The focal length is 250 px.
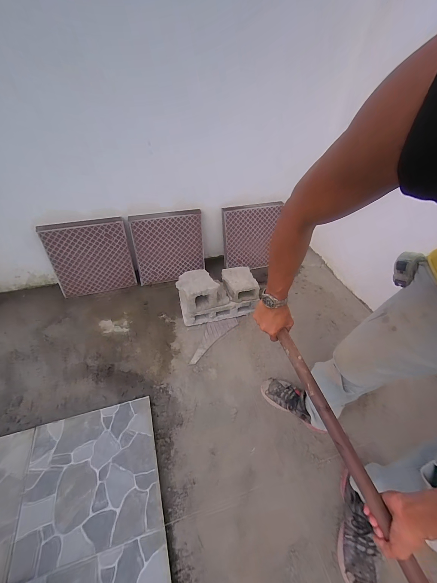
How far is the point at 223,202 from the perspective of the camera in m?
1.342

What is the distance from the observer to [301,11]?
2.698 feet

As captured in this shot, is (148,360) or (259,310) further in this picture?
(148,360)

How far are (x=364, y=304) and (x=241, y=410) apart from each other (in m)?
0.921

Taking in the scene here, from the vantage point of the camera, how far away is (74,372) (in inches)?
40.86

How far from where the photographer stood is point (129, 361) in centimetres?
109.6

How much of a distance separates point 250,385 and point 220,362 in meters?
0.167

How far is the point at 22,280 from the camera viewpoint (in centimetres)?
126.5

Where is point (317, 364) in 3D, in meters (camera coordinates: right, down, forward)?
(0.343, 0.253, 0.863)

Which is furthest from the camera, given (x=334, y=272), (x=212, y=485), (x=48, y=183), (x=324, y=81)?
(x=334, y=272)

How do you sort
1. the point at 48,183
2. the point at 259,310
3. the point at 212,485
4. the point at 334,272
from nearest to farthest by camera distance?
the point at 259,310, the point at 212,485, the point at 48,183, the point at 334,272

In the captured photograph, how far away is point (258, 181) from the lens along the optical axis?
1.300m

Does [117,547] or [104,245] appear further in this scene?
[104,245]

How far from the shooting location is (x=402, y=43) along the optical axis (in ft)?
3.873

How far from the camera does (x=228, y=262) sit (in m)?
1.486

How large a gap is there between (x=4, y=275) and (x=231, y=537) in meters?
1.418

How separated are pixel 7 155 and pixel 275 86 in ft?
3.317

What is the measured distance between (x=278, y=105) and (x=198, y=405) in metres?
1.323

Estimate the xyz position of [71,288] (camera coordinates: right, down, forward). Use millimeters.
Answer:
(-753, -14, 1283)

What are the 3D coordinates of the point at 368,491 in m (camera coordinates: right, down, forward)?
(0.300, 0.399, 0.498)

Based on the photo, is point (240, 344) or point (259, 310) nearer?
point (259, 310)

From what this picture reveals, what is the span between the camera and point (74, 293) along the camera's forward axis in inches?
51.19

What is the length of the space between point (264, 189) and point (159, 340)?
972mm
